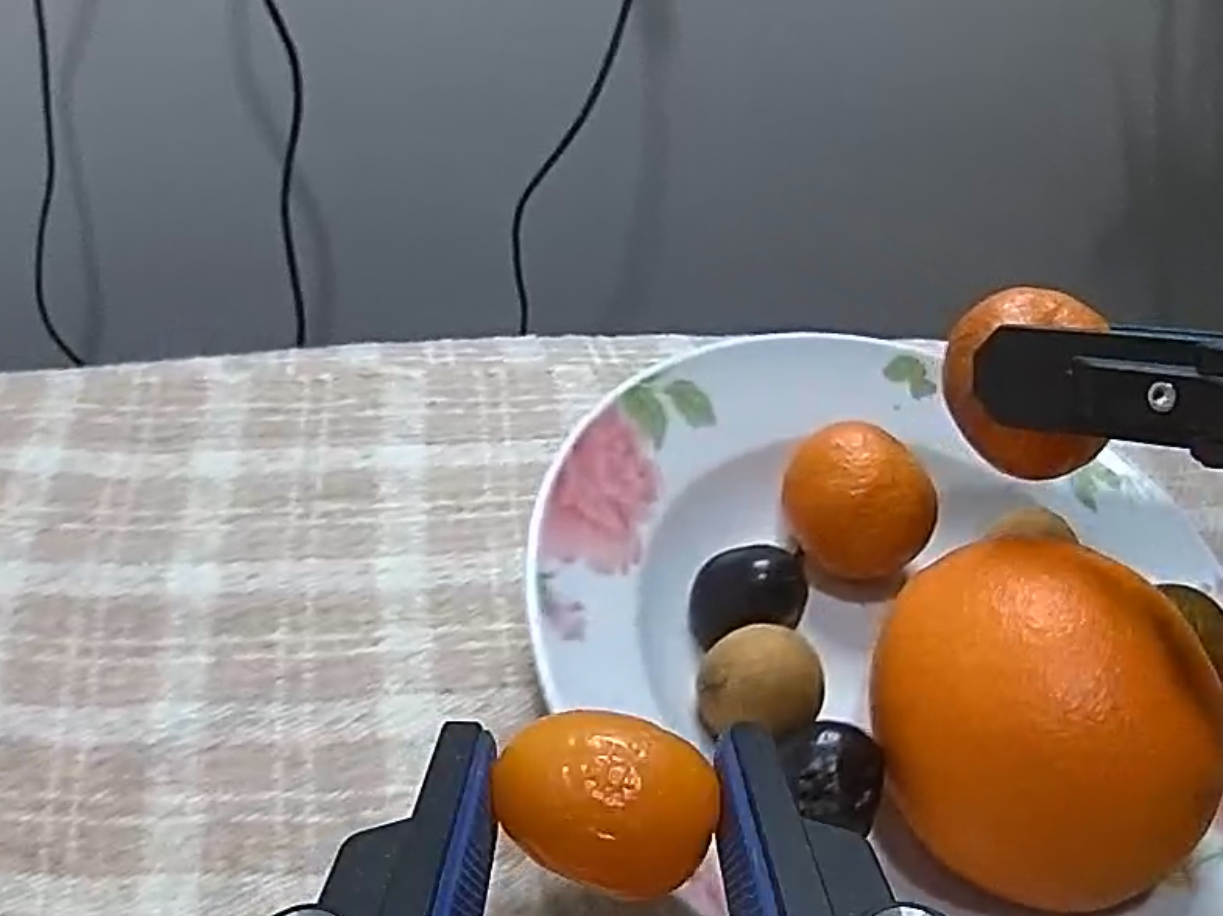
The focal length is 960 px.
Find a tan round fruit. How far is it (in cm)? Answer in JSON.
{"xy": [757, 681], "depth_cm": 17.9}
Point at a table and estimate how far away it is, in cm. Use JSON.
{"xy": [80, 592], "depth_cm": 19.7}
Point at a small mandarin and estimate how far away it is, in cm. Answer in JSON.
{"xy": [859, 502], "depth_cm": 21.0}
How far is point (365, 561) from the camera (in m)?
0.22
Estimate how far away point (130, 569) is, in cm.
20.5
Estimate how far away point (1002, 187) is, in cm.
49.3
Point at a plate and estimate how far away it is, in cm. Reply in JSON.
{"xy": [609, 483], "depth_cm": 20.8}
